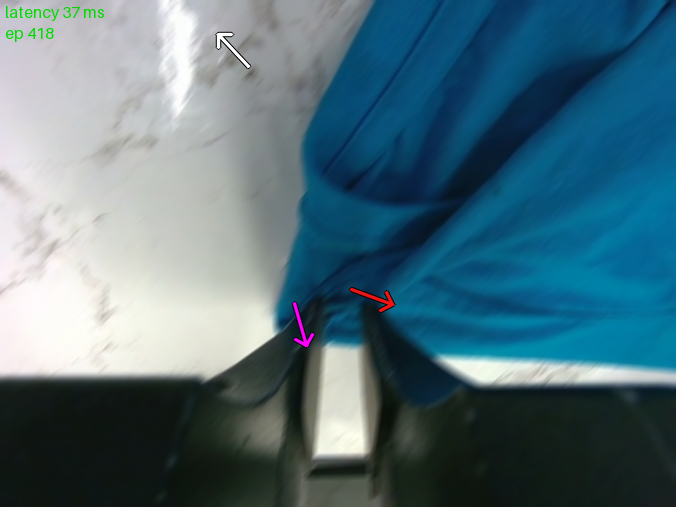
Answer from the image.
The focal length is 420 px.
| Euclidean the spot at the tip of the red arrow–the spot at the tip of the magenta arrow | 2 inches |
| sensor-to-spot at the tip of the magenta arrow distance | 4 inches |
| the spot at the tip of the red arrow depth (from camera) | 6 inches |
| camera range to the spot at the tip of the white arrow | 3 inches |
